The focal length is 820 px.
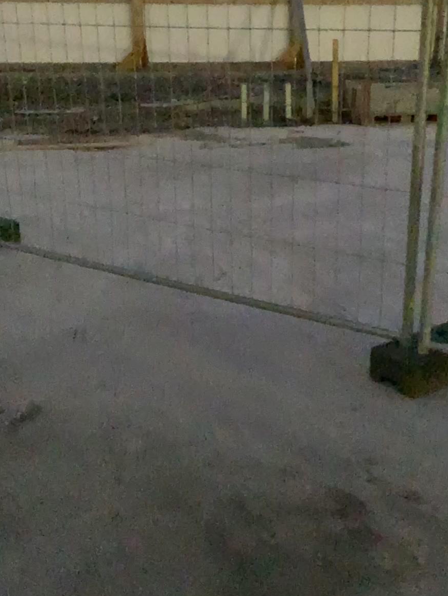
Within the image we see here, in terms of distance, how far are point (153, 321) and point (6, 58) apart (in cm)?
157

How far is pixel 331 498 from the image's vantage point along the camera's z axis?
250 centimetres

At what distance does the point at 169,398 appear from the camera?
10.3ft

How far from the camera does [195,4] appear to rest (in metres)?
3.37

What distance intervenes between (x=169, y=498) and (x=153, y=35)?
2.05 m

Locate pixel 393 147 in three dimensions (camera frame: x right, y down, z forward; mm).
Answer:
(639, -569, 3054)

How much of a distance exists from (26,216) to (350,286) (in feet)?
6.47

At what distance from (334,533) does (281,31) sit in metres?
1.91

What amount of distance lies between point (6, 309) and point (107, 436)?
1.40m

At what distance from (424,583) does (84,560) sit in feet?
2.97

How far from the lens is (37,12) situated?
394 cm

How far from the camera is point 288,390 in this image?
10.4ft

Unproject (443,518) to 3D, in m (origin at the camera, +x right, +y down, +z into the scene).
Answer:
(0.65, 0.65, 2.41)

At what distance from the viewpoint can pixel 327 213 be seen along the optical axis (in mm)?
3315

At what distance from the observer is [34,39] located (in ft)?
13.2

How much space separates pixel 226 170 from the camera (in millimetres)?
3577

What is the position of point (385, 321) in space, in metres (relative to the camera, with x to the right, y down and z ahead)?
(0.68, 0.10, 3.42)

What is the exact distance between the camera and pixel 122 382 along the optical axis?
128 inches
